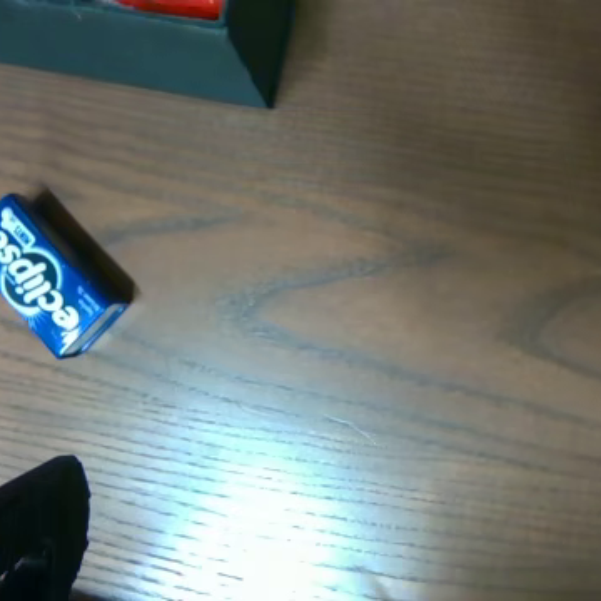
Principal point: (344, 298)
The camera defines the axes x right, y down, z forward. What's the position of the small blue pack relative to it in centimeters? (-12.8, 0.2, 25.1)
